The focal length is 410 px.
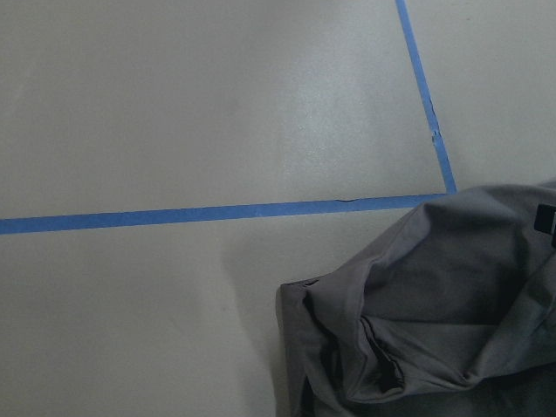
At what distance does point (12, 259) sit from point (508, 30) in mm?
485

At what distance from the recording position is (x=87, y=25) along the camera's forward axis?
318 millimetres

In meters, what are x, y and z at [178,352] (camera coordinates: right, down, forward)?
(-0.064, 0.093, 0.261)

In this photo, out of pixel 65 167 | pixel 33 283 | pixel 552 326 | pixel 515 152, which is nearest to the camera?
pixel 33 283

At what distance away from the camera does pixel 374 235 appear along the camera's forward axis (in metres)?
0.314

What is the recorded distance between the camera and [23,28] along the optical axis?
30.6 centimetres

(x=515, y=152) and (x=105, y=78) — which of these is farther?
(x=515, y=152)

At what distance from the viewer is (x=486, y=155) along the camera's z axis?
14.25 inches

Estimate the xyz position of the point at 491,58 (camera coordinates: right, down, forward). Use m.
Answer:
(0.211, -0.148, 0.399)

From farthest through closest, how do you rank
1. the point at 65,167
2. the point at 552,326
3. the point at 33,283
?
the point at 552,326 > the point at 65,167 > the point at 33,283

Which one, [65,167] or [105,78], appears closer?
[65,167]

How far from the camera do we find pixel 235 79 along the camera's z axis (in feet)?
1.082

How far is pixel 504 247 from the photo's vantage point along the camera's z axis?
318 mm

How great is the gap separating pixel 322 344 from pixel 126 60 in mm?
255

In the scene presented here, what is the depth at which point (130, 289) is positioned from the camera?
0.872 feet

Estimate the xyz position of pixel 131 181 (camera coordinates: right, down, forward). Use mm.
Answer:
(-104, -19, 287)

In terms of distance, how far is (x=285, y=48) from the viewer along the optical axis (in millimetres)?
349

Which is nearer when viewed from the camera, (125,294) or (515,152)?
(125,294)

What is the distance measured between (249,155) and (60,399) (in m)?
0.202

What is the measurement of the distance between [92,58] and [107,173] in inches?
3.76

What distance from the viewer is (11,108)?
285 mm

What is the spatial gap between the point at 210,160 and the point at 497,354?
25.0 cm

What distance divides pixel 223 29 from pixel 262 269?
205 millimetres
